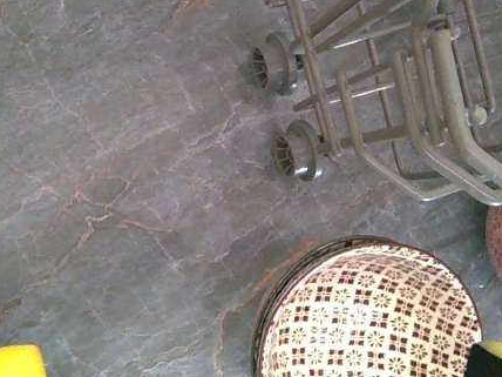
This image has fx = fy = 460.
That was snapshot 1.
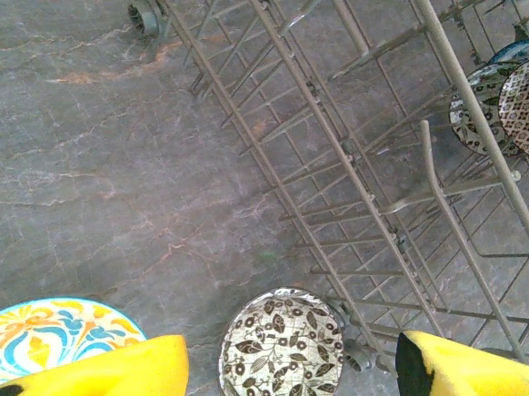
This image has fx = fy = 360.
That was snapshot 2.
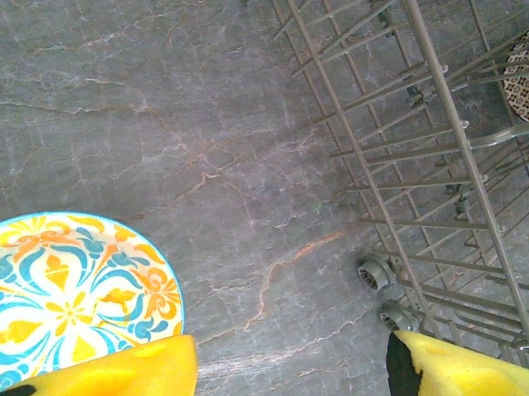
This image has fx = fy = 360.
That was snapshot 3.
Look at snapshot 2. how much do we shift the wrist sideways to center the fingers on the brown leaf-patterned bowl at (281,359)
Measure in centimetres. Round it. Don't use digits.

Left: one centimetre

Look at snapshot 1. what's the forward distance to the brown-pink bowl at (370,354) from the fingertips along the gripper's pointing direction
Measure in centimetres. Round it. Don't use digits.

Fourteen centimetres

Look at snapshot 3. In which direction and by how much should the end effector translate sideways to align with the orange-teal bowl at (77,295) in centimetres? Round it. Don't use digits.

Left: thirteen centimetres

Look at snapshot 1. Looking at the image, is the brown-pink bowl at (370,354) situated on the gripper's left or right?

Right

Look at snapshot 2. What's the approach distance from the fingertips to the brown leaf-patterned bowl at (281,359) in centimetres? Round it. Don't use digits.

Eighteen centimetres

